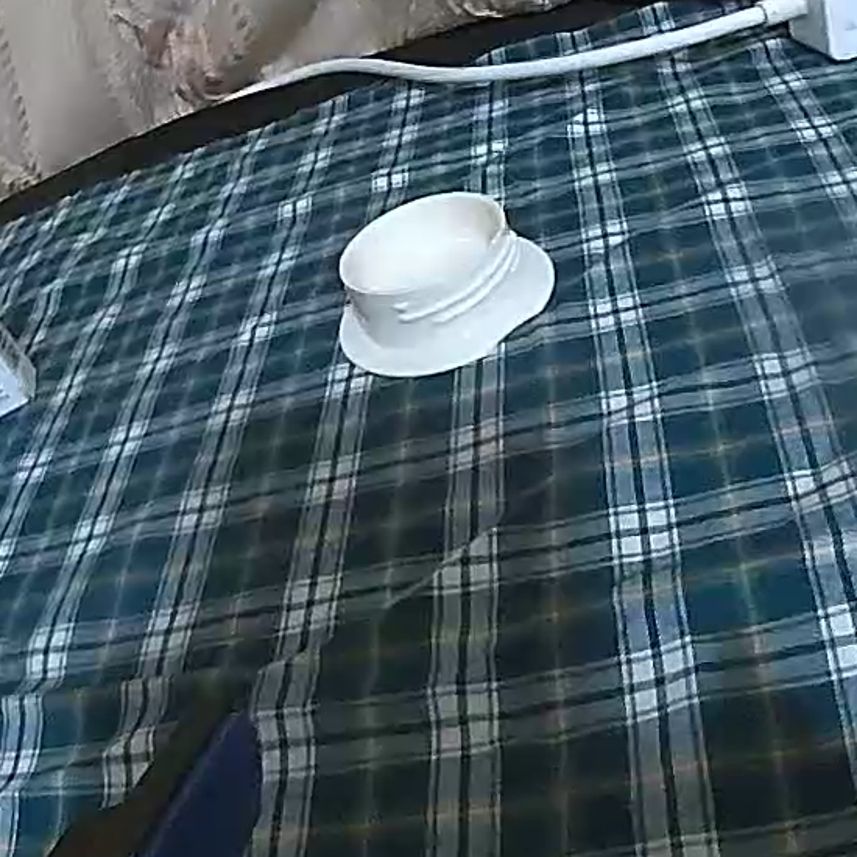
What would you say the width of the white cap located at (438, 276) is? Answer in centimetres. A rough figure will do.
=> Approx. 6 cm
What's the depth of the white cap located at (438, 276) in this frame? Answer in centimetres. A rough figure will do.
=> Approx. 25 cm
